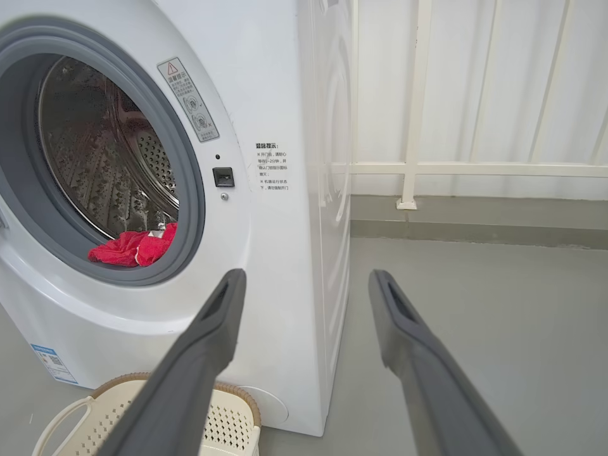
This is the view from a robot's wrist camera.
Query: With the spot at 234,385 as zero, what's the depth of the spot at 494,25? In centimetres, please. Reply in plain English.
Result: Relative to the spot at 234,385, the spot at 494,25 is further back by 51.9 centimetres.
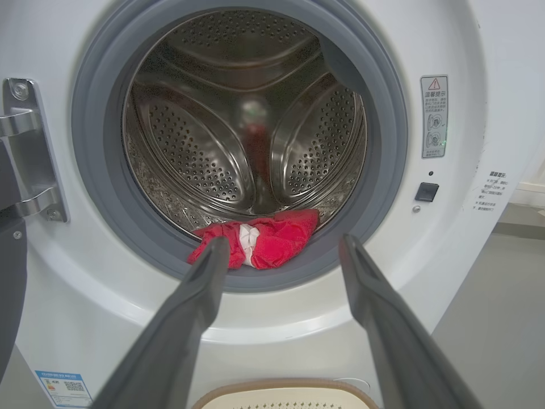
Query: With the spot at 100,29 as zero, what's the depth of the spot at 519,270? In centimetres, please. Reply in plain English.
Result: Relative to the spot at 100,29, the spot at 519,270 is further back by 79.3 centimetres.
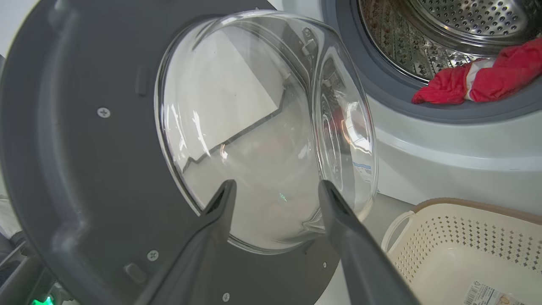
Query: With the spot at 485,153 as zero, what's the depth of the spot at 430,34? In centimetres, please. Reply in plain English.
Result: Relative to the spot at 485,153, the spot at 430,34 is further back by 21.7 centimetres.
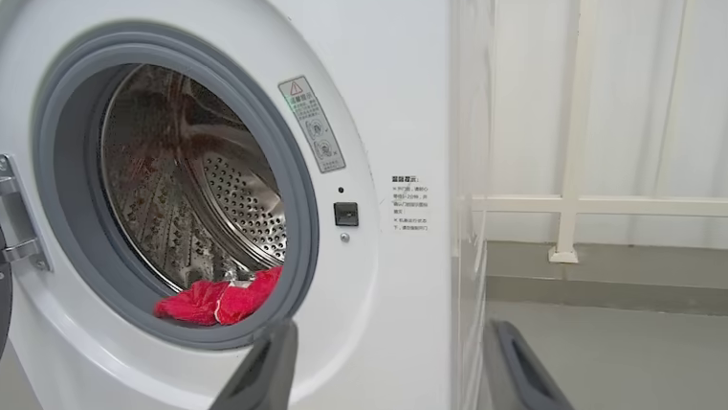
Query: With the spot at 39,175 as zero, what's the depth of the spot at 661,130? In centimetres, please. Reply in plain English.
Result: Relative to the spot at 39,175, the spot at 661,130 is further back by 65.9 centimetres.
